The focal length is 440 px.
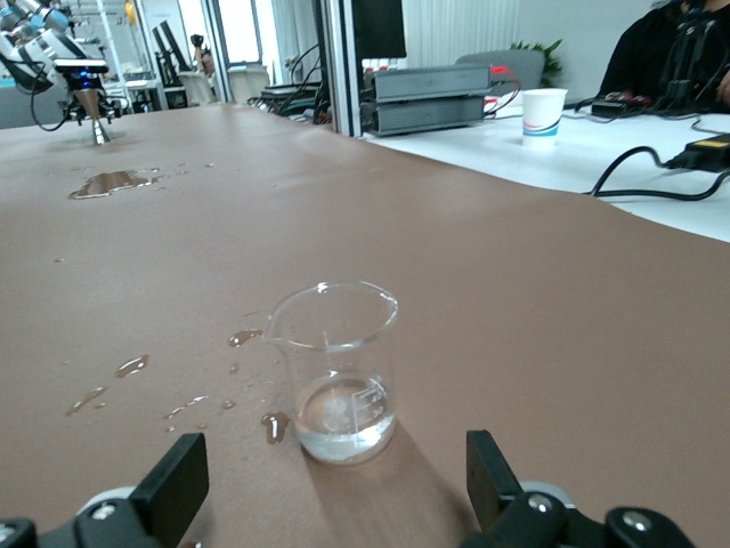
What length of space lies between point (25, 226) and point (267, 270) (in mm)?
345

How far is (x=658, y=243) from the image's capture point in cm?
34.5

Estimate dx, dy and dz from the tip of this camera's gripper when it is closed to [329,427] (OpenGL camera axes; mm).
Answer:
(-5, -4, -21)

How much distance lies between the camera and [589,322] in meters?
0.258

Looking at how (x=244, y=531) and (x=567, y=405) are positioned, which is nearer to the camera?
(x=244, y=531)

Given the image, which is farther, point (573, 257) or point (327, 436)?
point (573, 257)

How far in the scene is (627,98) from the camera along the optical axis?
0.981 metres

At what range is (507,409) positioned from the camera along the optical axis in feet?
0.665

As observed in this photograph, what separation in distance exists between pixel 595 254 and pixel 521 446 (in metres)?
0.209

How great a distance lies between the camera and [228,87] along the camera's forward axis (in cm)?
172.7

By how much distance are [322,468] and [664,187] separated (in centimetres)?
51.0

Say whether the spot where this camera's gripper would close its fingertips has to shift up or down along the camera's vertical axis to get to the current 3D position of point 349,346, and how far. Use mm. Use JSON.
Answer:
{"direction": "up", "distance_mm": 27}

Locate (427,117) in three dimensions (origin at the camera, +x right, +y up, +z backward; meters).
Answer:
(0.123, 0.329, -0.914)

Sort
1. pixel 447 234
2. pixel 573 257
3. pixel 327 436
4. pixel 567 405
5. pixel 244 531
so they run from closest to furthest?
pixel 244 531, pixel 327 436, pixel 567 405, pixel 573 257, pixel 447 234

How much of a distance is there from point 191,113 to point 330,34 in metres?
0.976

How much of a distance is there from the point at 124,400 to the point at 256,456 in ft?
0.284

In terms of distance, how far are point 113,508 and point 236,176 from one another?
0.592 m

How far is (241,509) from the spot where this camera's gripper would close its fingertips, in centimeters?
4.8

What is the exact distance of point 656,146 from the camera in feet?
2.226

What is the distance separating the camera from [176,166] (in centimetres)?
74.0

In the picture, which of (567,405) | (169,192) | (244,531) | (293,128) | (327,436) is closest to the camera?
(244,531)

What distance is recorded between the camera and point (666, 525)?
9.3 centimetres

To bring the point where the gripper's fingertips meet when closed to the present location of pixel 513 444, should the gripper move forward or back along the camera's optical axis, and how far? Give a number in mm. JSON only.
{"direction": "forward", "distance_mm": 21}

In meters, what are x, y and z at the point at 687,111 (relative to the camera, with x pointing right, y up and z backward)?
(0.667, 0.343, -0.913)

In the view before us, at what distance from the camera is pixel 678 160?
0.545 metres

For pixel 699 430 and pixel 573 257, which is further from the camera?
pixel 573 257

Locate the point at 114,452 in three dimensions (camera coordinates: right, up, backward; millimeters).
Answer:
(-113, -79, -196)
